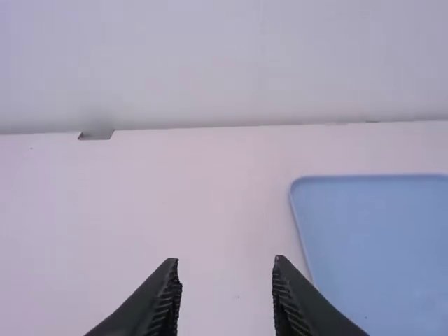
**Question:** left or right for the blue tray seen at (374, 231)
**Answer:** With the gripper as reference, the blue tray sits to the right.

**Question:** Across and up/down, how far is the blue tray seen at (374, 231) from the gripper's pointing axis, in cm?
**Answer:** In the end effector's frame, pointing the fingers straight at the blue tray seen at (374, 231) calls for a shift of 19.4 centimeters to the right and 15.4 centimeters down.

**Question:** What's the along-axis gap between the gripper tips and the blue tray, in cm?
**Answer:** The gripper's remaining advance to be level with the blue tray is 21.7 centimeters.

